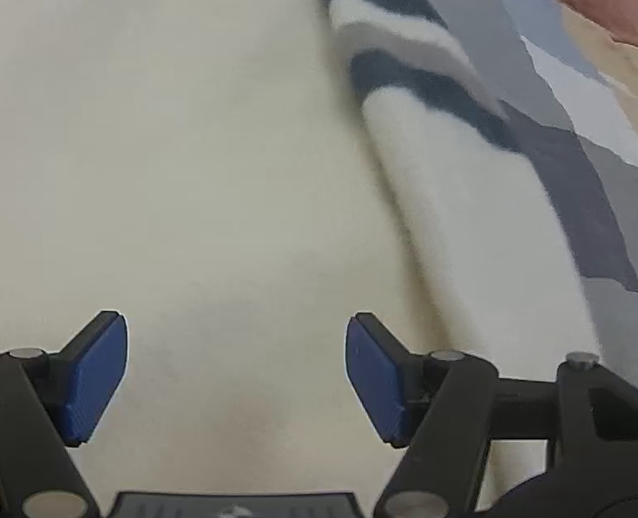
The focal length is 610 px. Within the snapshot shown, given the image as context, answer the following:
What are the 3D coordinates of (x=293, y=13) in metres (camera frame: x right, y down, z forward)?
(-0.014, -0.155, 0.367)

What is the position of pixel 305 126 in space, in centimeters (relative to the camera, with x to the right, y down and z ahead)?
(-0.6, -6.8, 31.0)

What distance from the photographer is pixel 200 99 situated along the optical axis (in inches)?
11.54

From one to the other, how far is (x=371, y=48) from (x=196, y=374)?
224mm

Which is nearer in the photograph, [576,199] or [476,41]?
[576,199]

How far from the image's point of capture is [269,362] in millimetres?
220

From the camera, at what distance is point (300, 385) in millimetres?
219

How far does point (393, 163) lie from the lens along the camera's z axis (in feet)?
0.98

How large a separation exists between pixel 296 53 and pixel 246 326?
0.620 feet

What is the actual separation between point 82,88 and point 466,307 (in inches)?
7.79

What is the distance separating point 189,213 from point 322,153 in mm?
84

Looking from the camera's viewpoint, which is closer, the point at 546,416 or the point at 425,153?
the point at 546,416

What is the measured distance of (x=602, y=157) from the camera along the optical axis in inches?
20.57

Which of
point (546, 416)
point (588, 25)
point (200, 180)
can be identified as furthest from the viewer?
point (588, 25)

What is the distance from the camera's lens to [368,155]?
0.30 meters

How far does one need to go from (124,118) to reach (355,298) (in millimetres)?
131

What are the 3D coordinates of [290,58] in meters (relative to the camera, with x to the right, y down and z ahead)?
(-0.015, -0.116, 0.342)

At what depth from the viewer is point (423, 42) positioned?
37.7cm

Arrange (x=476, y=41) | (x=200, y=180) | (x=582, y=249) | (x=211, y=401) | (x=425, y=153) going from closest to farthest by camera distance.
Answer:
1. (x=211, y=401)
2. (x=200, y=180)
3. (x=425, y=153)
4. (x=582, y=249)
5. (x=476, y=41)

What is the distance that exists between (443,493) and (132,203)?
199mm

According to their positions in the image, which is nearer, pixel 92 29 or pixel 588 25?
pixel 92 29

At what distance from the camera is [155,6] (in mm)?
327

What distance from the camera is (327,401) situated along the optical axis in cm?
21.8
